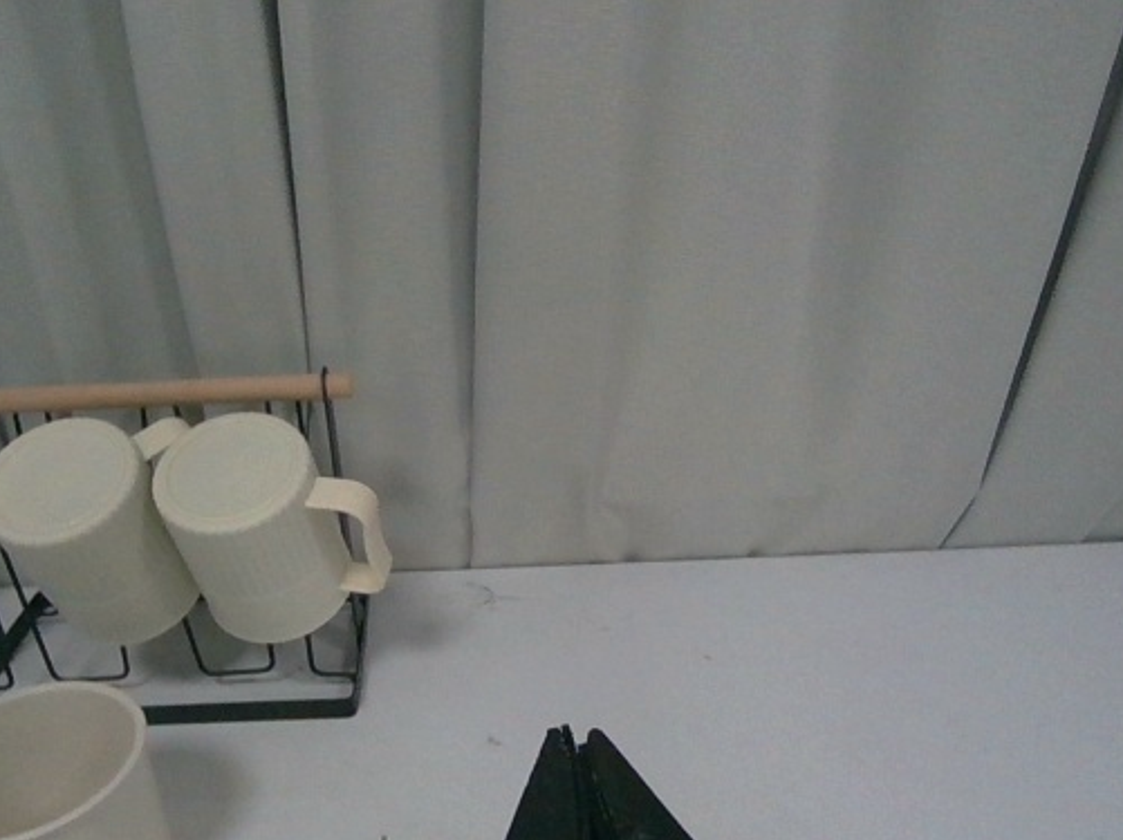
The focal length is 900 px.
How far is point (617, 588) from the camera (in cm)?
61.3
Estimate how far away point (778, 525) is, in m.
0.618
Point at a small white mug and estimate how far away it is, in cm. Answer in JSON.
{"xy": [249, 511], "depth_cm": 40.4}
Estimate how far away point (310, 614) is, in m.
0.464
